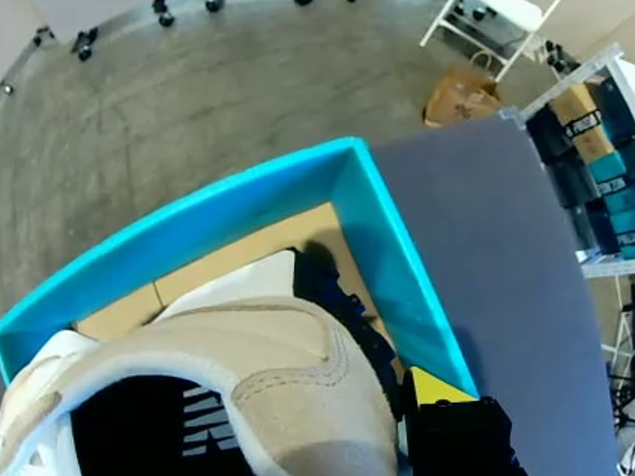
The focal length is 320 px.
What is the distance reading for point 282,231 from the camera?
0.326 m

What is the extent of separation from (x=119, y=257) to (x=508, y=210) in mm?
432

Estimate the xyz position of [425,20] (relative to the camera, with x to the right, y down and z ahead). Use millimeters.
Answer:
(526, -1242, 1400)

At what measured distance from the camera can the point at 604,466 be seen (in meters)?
0.291

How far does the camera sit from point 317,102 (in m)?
1.232

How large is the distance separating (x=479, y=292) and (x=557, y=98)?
1.049 m

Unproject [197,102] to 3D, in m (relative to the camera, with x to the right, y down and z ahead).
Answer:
(-0.534, -0.563, 1.194)

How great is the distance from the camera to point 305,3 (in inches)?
52.70

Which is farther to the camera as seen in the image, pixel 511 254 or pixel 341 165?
pixel 511 254

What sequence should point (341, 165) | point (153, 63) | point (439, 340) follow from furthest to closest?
point (153, 63)
point (341, 165)
point (439, 340)

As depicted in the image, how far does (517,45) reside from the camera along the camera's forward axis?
134.9 cm

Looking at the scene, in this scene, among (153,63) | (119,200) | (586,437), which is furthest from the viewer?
(153,63)

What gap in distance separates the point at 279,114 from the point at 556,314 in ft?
3.824

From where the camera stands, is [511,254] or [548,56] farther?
[548,56]

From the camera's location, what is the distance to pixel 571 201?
1015 millimetres

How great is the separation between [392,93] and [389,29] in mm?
453

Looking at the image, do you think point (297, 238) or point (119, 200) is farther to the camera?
point (119, 200)

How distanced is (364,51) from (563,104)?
3.009ft

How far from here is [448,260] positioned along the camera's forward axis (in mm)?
344

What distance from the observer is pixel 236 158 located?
1.163 meters

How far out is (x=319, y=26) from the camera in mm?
1315

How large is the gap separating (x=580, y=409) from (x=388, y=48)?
1.578m

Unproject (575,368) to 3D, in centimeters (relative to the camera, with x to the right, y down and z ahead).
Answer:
(37.6, 19.8, 32.5)
